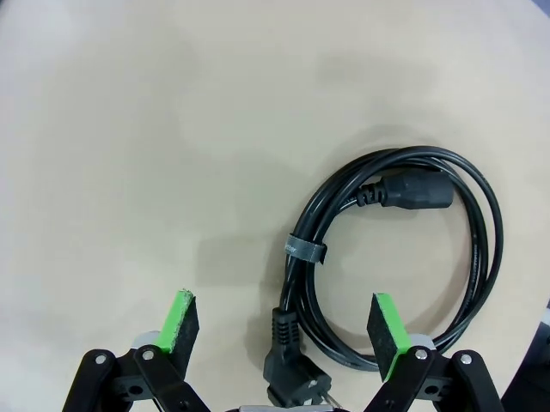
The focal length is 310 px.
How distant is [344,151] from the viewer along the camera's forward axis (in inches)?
7.10

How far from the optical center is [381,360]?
11.0cm

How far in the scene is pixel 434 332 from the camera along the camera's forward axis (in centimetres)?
20.1

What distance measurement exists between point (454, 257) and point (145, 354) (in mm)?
200

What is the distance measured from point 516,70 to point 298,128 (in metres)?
0.201

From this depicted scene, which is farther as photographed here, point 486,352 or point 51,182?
point 486,352

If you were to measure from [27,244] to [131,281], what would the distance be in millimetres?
88

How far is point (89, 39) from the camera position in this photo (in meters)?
0.159

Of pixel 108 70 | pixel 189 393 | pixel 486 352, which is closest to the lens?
pixel 189 393

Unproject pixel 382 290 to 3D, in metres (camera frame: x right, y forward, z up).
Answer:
(0.070, 0.192, -0.052)

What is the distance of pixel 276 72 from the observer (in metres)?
0.172

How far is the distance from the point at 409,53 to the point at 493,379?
298mm

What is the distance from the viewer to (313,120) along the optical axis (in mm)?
177

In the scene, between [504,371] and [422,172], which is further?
[504,371]

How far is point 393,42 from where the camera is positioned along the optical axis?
0.175 meters

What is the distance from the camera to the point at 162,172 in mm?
173

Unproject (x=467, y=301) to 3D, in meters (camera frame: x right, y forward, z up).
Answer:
(0.137, 0.187, -0.065)

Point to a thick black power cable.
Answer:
(396, 249)
